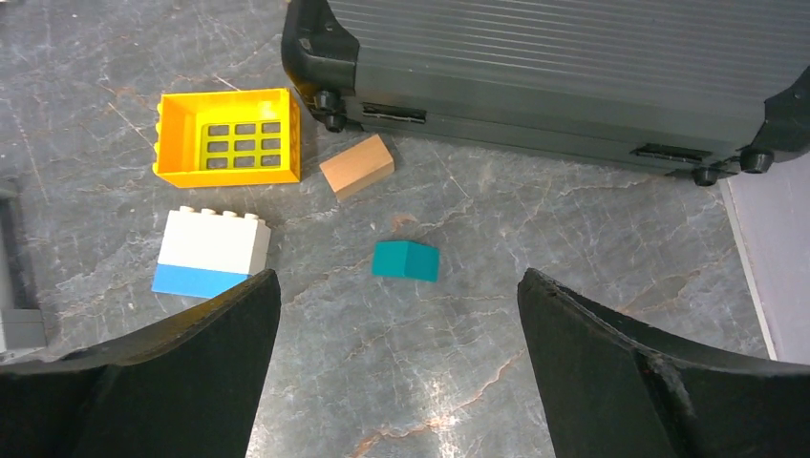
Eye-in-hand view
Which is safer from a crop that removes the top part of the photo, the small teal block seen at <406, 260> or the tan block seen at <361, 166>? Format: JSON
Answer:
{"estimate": "the small teal block"}
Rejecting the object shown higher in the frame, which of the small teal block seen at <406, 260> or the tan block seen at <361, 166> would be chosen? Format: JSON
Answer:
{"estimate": "the small teal block"}
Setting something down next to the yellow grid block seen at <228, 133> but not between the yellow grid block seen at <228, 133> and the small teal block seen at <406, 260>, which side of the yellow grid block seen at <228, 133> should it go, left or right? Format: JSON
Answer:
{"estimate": "left"}
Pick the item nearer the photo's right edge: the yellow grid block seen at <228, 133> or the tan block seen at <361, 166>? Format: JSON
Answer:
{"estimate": "the tan block"}
